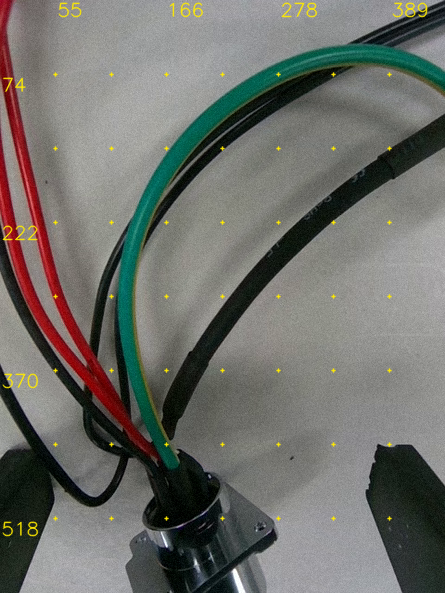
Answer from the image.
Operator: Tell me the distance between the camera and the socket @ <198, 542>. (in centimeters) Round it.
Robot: 8 centimeters
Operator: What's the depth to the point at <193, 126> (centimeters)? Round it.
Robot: 7 centimeters
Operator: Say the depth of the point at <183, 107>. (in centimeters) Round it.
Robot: 7 centimeters
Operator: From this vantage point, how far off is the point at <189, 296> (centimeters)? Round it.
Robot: 9 centimeters
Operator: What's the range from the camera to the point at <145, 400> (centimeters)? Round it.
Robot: 8 centimeters
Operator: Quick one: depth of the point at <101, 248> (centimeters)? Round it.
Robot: 8 centimeters
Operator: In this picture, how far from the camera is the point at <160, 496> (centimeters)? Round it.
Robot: 9 centimeters
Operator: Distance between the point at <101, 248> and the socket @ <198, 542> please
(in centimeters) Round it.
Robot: 7 centimeters
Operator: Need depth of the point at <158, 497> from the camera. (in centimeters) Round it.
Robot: 9 centimeters
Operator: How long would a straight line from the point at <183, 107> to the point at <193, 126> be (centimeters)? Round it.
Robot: 1 centimeter
